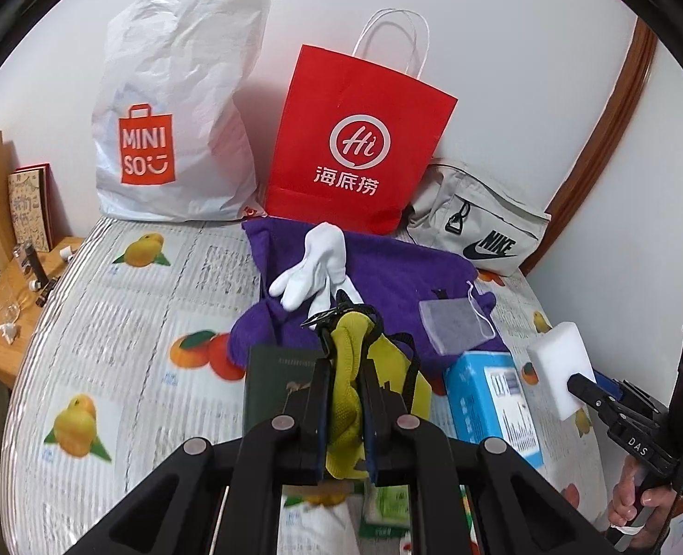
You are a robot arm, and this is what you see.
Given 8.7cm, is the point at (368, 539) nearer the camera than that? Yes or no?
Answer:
no
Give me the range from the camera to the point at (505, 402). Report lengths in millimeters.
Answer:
about 257mm
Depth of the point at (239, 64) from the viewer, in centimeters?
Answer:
about 23.6cm
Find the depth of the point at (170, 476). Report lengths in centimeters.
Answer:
about 4.7cm
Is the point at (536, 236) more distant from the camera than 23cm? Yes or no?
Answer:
yes
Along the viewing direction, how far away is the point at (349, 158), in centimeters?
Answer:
about 39.0cm
